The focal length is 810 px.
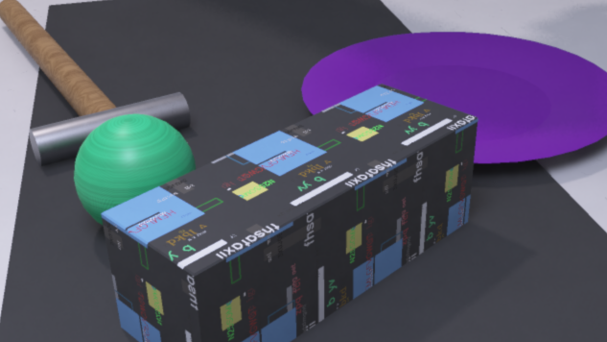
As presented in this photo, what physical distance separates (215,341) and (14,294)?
0.142 meters

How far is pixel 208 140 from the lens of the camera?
0.586 m

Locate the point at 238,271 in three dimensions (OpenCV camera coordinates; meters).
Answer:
(-0.028, 0.043, 0.350)

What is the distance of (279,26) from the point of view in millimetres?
791

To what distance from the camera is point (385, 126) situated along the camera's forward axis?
0.444 metres

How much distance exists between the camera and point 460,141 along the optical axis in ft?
1.469

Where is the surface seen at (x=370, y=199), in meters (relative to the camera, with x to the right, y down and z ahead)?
(0.033, 0.014, 0.404)

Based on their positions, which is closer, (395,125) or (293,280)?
(293,280)

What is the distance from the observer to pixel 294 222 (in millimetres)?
367

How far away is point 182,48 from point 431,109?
0.347m

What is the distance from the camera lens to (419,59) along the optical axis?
69.1 centimetres

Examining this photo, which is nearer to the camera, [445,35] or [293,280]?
[293,280]

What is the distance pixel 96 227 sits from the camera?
49.0 centimetres

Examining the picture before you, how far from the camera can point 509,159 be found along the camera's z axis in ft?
1.711

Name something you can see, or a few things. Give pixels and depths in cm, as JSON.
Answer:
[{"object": "box", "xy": [287, 231], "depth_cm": 36.5}, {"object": "hammer", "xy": [77, 92], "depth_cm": 60.9}, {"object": "ball", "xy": [128, 161], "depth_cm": 44.0}, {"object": "plate", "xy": [484, 84], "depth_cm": 65.1}]

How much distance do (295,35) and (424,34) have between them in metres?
0.123

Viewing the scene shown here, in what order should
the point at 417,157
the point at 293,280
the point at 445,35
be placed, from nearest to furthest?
the point at 293,280 < the point at 417,157 < the point at 445,35

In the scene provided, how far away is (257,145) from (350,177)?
0.192ft
